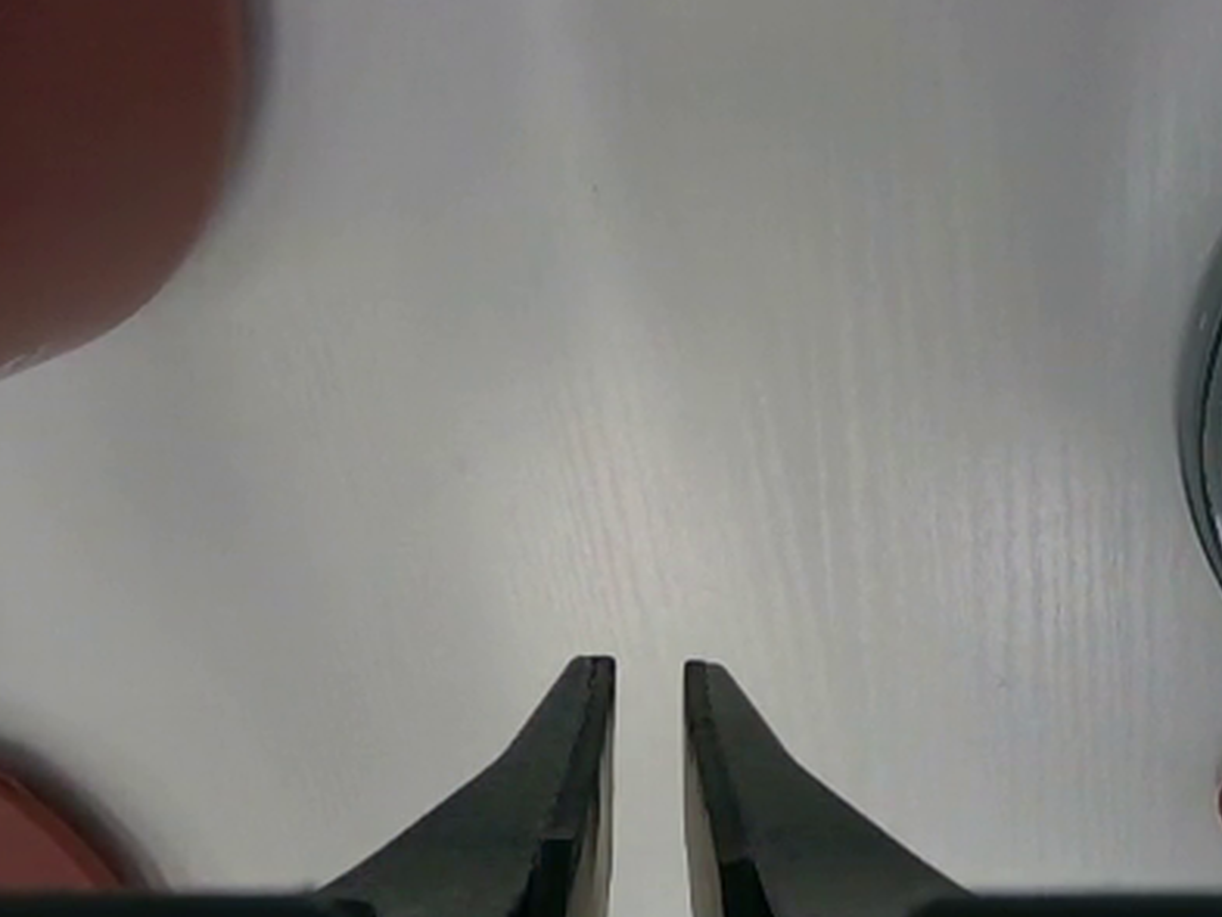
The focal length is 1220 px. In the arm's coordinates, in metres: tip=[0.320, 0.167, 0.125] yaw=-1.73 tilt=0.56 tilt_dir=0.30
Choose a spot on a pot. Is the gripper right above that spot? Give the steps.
Pot: at (54, 144)
Going straight down, the gripper lands at: (800, 429)
Gap right in the picture ≈ -0.107 m
Gap up in the picture ≈ 0.060 m
Picture right, in the arm's axes = (cos(yaw), sin(yaw)) = (cos(-1.73), sin(-1.73)) = (-0.159, -0.987)
Picture up, in the arm's axes = (-sin(yaw), cos(yaw)) = (0.987, -0.159)
Move = gap right * picture right + gap up * picture up = -0.107 * (-0.159, -0.987) + 0.060 * (0.987, -0.159) = (0.076, 0.096) m
New position = tip + move = (0.320, 0.167) + (0.076, 0.096) = (0.396, 0.263) m
Distance to move = sqrt(0.076^2 + 0.096^2) = 0.122 m
Lined up (within 0.02 m)? 0.122 >= 0.02, so no
